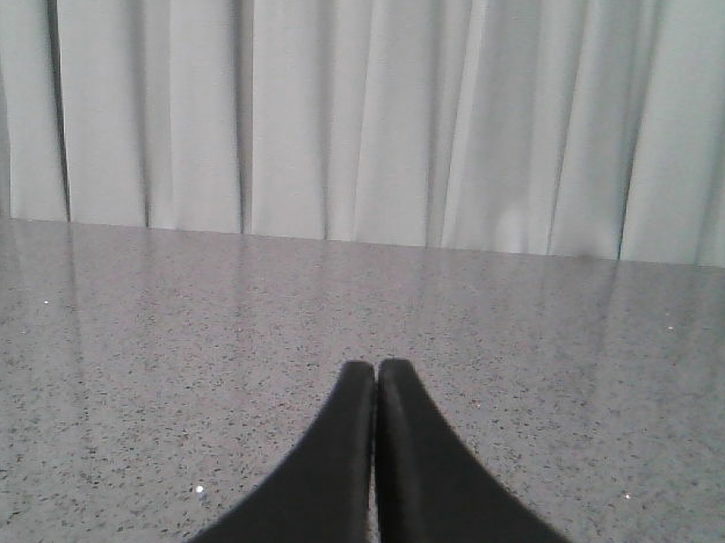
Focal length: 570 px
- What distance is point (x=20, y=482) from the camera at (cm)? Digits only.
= 29.4
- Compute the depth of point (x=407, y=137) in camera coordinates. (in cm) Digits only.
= 74.2
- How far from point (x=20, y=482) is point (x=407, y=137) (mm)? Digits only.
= 579
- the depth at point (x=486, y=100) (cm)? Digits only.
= 72.0
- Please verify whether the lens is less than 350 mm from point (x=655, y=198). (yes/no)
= No.
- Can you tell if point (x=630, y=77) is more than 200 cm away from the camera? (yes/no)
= No.
